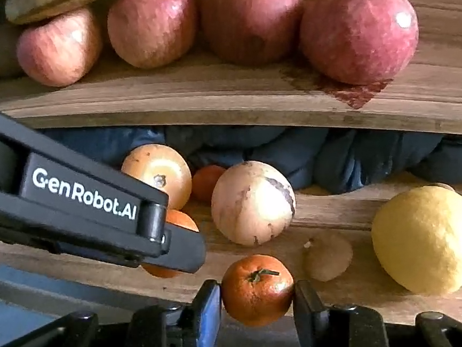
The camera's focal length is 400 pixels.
Prompt: Cutting the photo along a vertical line between the tan round fruit near (156,165) and the lemon, which half, right or left, would the lemon end up in?
Response: right

Prompt: With a horizontal ruler's zero at the left edge of the photo, which has the larger reading, the lemon or the tan round fruit near (156,165)?
Response: the lemon

Prompt: Does a band rising from the image's bottom edge touch the lemon before it touches the tan round fruit near (156,165)?
Response: yes

